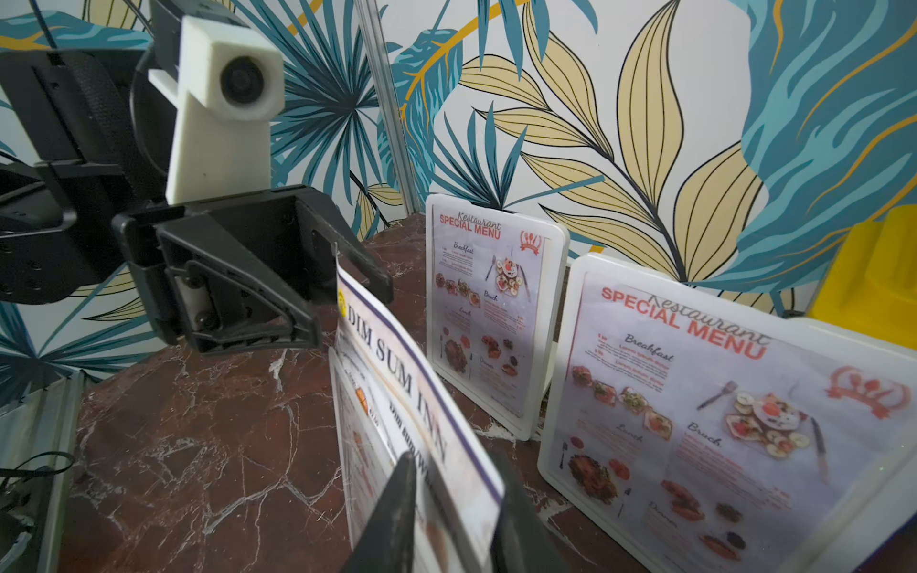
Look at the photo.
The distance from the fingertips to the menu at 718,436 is 184 millimeters.
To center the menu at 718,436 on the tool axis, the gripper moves 155 millimeters to the right and 71 millimeters down.
